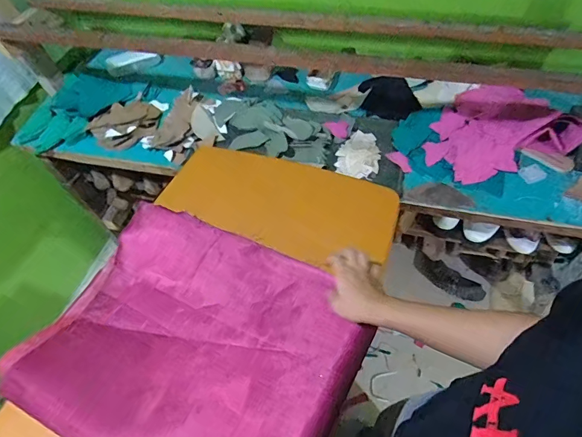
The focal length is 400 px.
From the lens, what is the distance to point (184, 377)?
0.613m

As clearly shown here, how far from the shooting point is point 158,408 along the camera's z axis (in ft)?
1.913

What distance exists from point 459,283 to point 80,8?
1364 mm

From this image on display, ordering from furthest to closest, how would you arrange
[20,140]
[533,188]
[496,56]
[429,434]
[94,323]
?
[20,140], [496,56], [533,188], [94,323], [429,434]

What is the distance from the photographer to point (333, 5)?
43.80 inches

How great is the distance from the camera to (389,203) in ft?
2.756

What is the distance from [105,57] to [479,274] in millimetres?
1413

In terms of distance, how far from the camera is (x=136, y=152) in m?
1.074

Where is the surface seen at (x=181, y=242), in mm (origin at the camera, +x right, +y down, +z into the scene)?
(-193, 42, 740)

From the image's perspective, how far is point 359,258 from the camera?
623 millimetres

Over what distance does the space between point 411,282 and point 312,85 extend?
0.747 m

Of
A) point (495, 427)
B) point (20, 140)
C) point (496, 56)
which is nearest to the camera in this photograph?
point (495, 427)

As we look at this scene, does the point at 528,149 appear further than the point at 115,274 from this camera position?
Yes

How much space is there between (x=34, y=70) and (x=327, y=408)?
1158mm

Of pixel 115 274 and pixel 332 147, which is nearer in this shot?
pixel 115 274

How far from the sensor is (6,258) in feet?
4.285

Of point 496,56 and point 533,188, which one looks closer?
point 533,188

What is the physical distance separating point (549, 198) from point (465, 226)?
0.687 ft

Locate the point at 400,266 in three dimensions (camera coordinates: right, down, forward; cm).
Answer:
(38.8, 16.9, 139.7)

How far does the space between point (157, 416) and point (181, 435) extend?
45 mm

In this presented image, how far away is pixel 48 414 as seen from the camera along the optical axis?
59.0 cm

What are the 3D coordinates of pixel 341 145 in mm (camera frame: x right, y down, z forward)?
(126, -179, 990)

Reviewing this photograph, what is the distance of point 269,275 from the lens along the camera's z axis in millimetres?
687
